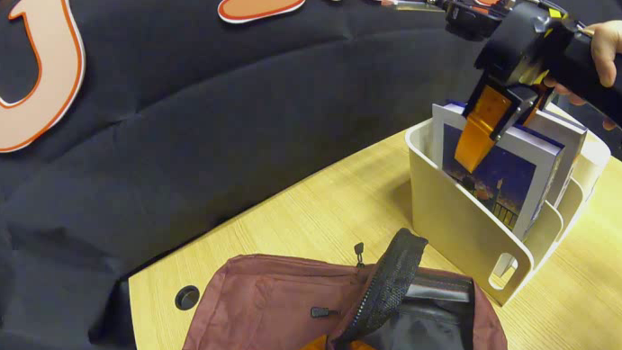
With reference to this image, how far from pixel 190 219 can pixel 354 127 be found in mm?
369

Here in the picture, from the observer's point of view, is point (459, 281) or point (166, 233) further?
point (166, 233)

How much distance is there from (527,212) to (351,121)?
369 millimetres

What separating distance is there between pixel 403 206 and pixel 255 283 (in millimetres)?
307

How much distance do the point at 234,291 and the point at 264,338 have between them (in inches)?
2.97

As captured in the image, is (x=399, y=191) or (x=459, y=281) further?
(x=399, y=191)

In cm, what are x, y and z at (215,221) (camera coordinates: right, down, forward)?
(-18.6, 9.7, 52.9)

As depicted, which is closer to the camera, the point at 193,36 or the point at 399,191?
the point at 193,36

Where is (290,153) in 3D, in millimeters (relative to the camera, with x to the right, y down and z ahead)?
(-37, -45, 522)

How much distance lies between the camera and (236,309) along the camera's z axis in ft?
0.985

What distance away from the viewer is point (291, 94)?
0.437 m

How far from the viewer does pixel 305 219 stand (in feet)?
1.706

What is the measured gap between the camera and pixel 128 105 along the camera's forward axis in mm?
310

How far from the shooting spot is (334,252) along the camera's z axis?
1.473ft

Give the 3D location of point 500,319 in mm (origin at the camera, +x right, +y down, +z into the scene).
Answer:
(257, 209, 278)

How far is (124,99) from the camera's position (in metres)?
0.302

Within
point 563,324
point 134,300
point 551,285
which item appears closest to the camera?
point 563,324

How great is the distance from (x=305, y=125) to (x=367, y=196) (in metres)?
0.189

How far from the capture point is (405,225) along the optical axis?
0.463 m

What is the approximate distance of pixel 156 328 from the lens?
0.383m

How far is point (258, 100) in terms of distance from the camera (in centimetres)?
41.5

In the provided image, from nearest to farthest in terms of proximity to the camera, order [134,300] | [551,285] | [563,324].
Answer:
[563,324]
[551,285]
[134,300]

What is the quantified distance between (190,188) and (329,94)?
0.954 feet
